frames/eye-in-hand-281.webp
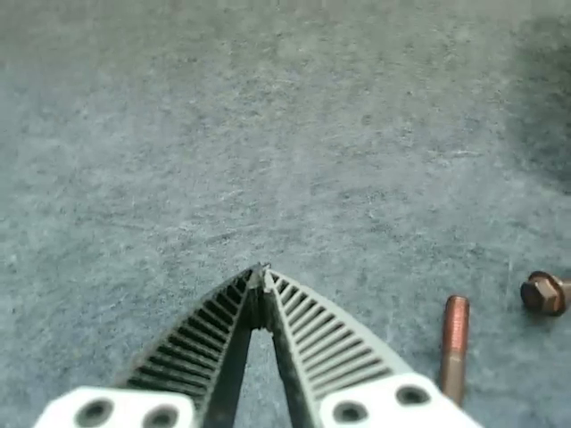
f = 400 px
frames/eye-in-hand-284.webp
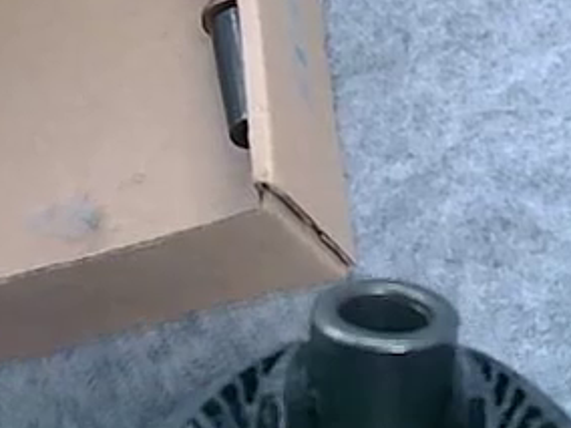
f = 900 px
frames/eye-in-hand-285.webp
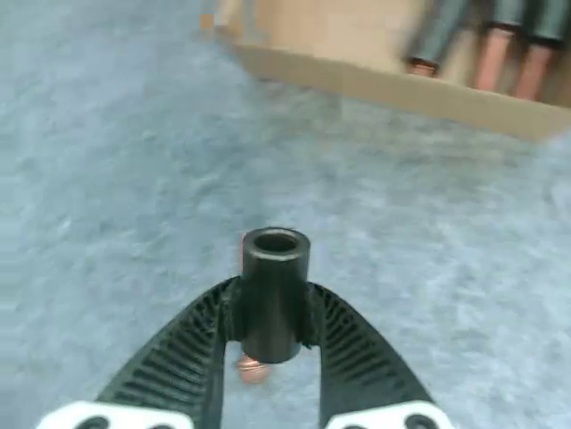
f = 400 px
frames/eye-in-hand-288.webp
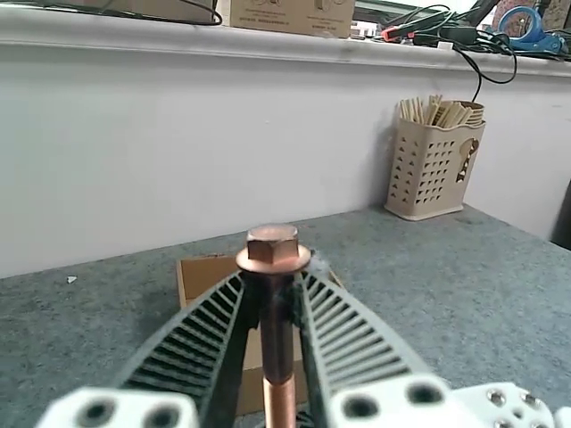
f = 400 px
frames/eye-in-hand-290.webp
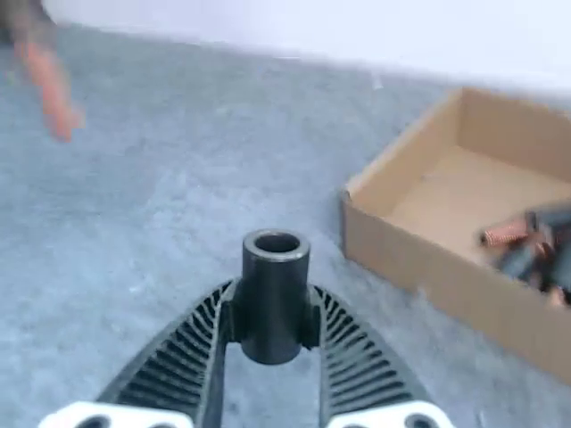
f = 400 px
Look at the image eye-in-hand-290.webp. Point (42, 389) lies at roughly 0.206 m from the camera.
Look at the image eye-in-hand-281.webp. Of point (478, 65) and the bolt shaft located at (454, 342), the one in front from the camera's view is the bolt shaft located at (454, 342).
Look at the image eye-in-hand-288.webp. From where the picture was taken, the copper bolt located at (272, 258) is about 0.115 m away.
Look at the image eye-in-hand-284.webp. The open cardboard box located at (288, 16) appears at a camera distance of 0.216 m.
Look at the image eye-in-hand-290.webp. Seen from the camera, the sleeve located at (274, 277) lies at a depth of 0.107 m.
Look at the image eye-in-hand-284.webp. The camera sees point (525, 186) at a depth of 0.212 m.
